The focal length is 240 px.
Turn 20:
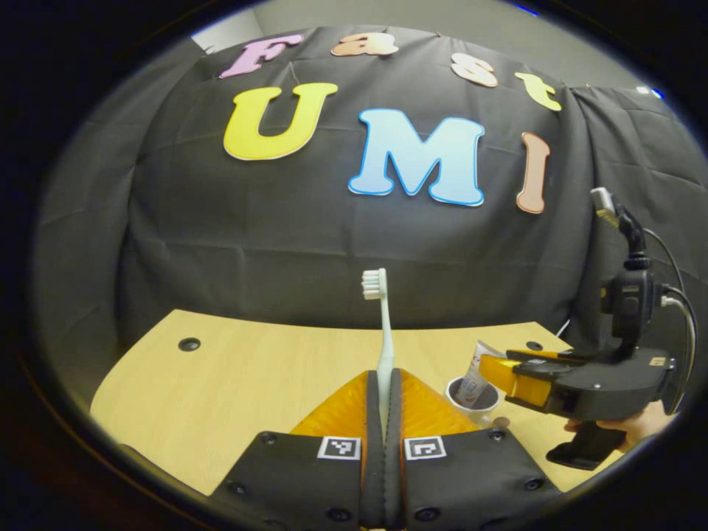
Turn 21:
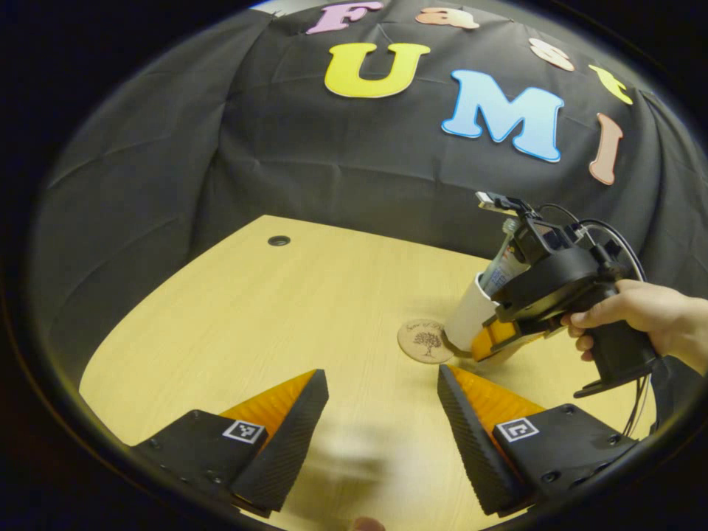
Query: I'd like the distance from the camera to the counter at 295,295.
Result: ~16.2 inches
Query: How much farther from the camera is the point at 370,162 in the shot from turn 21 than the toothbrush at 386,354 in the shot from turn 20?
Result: 21.2 inches
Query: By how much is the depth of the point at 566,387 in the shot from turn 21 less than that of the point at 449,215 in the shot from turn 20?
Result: 15.8 inches
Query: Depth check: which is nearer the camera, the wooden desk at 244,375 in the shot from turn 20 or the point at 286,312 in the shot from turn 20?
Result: the wooden desk at 244,375 in the shot from turn 20
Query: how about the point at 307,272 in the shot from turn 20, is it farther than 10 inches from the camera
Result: yes
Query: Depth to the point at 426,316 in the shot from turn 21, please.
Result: ~15.4 inches
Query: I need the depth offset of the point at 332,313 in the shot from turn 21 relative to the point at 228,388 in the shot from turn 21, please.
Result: ~5.7 inches
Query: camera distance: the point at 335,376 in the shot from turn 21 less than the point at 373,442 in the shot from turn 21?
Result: no
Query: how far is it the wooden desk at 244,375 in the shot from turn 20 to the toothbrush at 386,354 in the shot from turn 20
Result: ~13.9 inches
